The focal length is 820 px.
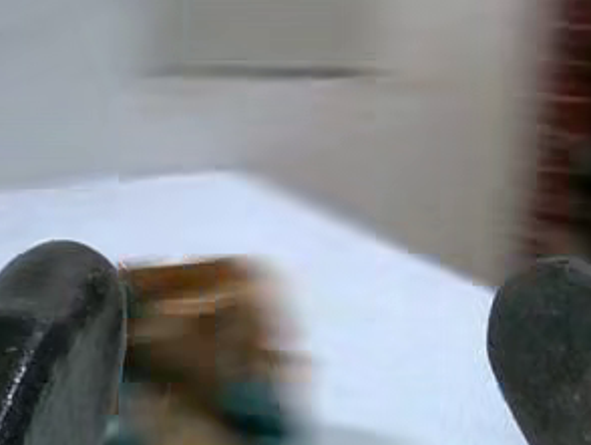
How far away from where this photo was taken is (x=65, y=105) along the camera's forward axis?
0.910 m

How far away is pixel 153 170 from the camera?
0.982 m

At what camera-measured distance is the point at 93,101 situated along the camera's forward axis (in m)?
0.925

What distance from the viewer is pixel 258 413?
323 mm

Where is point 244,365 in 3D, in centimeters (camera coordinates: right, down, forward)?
(-2.0, 5.6, 31.7)

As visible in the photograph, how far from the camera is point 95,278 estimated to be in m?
0.092

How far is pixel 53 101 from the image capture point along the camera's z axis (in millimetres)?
901

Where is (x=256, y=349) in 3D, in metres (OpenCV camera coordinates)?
(-0.016, 0.050, 0.320)

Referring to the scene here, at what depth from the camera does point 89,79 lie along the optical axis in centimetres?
91.8

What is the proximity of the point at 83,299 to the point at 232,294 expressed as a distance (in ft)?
0.775

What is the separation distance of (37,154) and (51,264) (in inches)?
33.78

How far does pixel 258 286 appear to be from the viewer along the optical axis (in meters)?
0.325

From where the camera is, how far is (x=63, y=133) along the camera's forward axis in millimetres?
914

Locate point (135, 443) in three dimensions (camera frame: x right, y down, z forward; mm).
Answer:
(-65, 90, 330)
